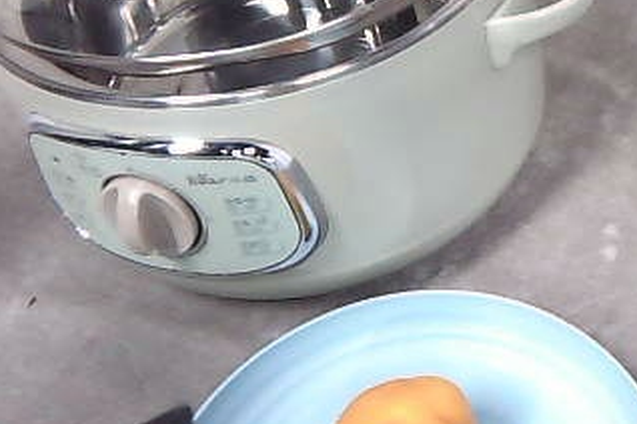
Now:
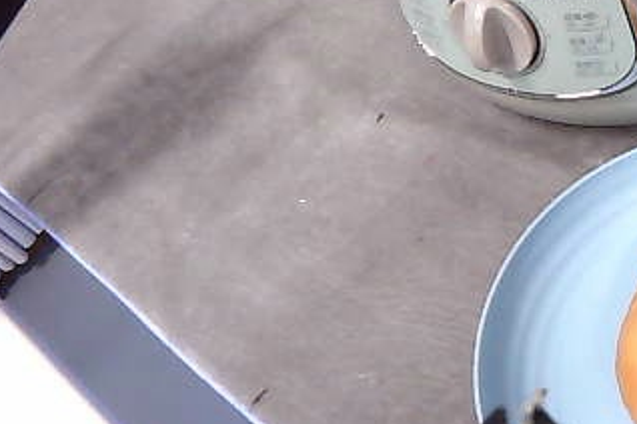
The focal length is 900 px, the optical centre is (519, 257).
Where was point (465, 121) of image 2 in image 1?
[131, 300]
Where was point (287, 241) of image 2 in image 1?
out of view
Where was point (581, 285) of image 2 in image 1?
out of view
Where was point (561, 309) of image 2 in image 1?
out of view
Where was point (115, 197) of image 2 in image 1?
out of view
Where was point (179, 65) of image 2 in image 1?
out of view
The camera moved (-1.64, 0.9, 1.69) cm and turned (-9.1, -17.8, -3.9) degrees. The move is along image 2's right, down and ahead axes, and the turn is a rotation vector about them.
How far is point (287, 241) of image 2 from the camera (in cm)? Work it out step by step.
Same point in image 1: out of view, so can't triangulate
Depth by eye ≈ 44.9 cm
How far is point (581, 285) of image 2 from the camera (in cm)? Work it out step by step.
Same point in image 1: out of view, so can't triangulate
Depth by eye ≈ 37.9 cm
